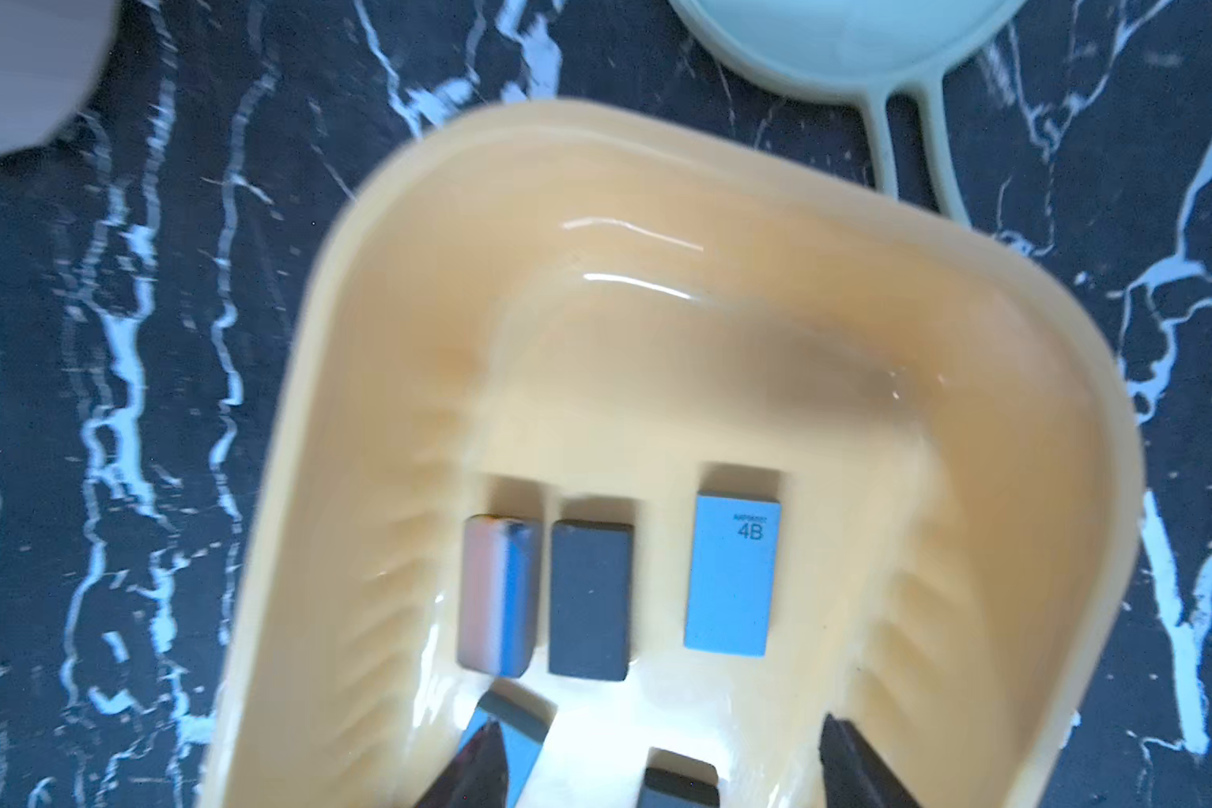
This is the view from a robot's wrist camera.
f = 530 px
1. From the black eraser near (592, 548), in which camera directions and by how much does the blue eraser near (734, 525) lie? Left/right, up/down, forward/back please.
Right 4.2 centimeters / up 0.7 centimeters / back 0.4 centimeters
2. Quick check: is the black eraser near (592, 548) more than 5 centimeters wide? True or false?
False
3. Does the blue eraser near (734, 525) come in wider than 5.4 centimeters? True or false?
False
